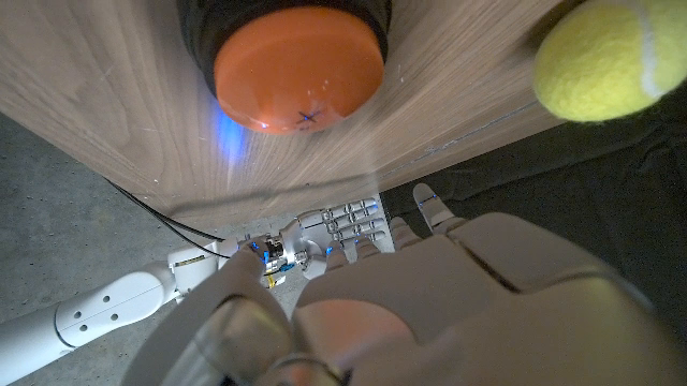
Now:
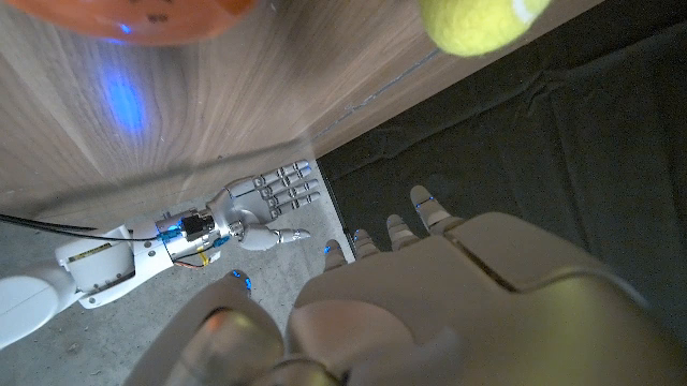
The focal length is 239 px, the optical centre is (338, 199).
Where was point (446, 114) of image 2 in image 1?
[530, 161]
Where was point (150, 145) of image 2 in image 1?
[269, 171]
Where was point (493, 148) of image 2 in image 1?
[591, 203]
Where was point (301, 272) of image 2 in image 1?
hidden
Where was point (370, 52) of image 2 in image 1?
[465, 106]
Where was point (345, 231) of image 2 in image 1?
hidden
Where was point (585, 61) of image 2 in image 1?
out of view
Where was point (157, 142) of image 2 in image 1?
[274, 169]
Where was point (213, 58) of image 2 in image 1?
hidden
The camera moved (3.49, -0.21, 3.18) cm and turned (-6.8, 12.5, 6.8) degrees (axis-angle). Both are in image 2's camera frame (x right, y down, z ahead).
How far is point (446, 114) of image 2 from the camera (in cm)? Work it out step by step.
In image 1: (530, 161)
Lens distortion: small
Corrected for the turn = (530, 161) rotated by (6.8, -12.5, -6.8) degrees = (454, 121)
Parallax in x = 454 − 446 = 8 px, too small to triangulate
Estimated depth ≈ 57.2 cm
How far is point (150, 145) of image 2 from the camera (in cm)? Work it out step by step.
In image 1: (269, 171)
Lens distortion: small
Corrected for the turn = (269, 171) rotated by (6.8, -12.5, -6.8) degrees = (200, 150)
Parallax in x = 200 − 150 = 50 px
Pixels from centre = 200 − 338 = -138 px
Depth = (focal length × move right − pixels from centre × move ahead) / parallax = (239 × 3.49 − (-138) × 3.18) / 50 = (834.11 − (-438.84)) / 50 = 1272.95 / 50 = 25.5 cm
